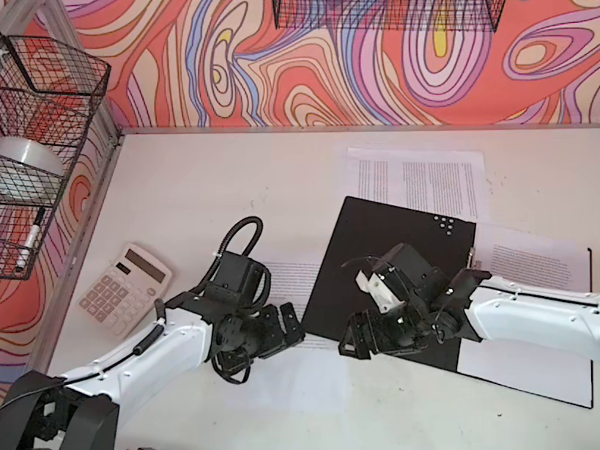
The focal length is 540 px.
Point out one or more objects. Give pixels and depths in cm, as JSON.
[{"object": "silver tape roll", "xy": [28, 168], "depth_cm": 70.8}]
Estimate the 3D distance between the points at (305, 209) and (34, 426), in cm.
67.6
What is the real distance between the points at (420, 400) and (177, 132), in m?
0.817
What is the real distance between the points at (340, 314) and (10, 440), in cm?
57.5
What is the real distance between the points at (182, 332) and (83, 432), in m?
0.166
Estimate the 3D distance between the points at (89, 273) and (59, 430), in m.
0.571
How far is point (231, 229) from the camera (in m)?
0.749
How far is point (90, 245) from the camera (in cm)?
103.3
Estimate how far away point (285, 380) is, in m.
0.882
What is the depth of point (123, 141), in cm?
122.2
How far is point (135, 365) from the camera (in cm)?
51.3
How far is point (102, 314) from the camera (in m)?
0.930
